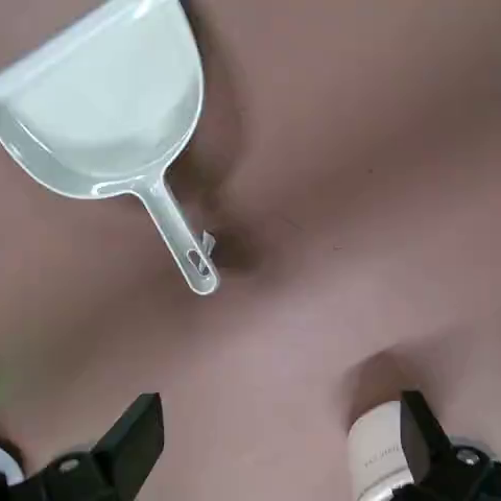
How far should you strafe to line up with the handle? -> 4.5 inches left
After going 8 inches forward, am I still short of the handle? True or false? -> true
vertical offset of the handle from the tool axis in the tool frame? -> 1.0 inches up
